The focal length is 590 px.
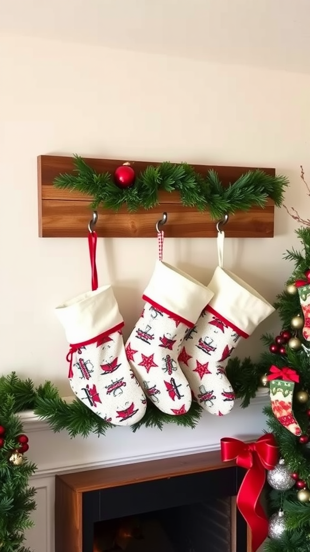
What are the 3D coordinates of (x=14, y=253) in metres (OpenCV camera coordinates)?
(-0.34, -0.05, 1.42)

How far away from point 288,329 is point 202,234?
1.19 feet

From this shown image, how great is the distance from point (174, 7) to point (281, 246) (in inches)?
30.1

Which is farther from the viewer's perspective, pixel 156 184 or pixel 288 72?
pixel 288 72

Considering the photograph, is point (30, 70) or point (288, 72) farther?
point (288, 72)

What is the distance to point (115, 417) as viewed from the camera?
140 cm

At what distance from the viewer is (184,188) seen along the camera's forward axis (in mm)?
1502

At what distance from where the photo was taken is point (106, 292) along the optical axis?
4.60 ft

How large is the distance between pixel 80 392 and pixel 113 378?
0.08m

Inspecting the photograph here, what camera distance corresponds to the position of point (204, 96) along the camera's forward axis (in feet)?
5.33

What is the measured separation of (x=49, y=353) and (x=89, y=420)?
0.64 feet

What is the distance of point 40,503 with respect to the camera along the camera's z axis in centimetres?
147

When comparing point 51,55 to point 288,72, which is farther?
point 288,72

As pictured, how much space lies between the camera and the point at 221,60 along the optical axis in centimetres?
163

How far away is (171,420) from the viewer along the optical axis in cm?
150

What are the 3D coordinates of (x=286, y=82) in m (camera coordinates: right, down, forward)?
(0.39, -0.57, 1.74)

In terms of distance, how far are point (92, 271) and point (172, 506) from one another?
0.64 metres

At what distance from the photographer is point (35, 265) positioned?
1.44m

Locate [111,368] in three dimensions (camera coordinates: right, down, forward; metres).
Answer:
(-0.10, 0.22, 1.41)

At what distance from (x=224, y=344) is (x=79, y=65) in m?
0.79

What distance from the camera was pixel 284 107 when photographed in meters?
1.74
